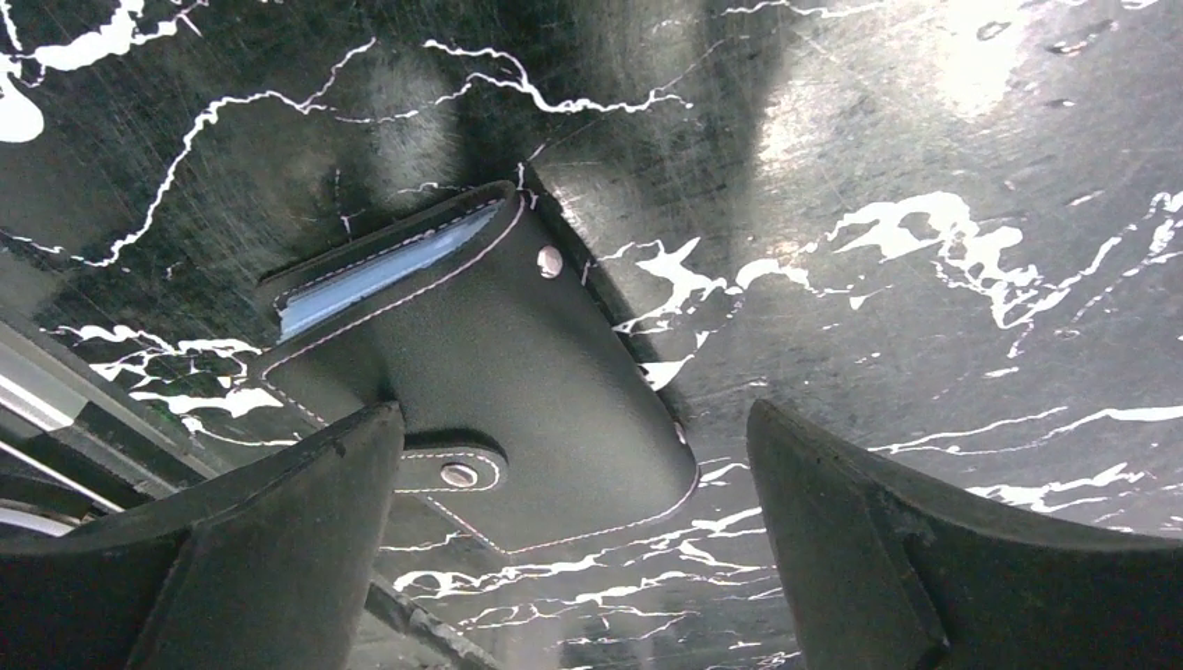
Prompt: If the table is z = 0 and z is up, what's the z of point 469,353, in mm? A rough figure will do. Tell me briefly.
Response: Its height is 16 millimetres.

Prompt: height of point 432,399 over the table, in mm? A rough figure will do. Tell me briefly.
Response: Its height is 17 millimetres.

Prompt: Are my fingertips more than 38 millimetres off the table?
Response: no

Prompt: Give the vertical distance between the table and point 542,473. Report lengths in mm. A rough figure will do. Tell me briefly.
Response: Its height is 19 millimetres.

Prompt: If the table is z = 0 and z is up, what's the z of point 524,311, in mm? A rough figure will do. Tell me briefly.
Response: It's 15 millimetres up.

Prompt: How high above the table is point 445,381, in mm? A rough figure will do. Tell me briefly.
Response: Its height is 17 millimetres.

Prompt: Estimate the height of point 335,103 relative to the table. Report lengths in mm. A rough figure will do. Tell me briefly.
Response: Its height is 0 millimetres.

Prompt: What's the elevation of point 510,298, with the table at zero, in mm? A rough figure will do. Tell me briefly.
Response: It's 16 millimetres up.

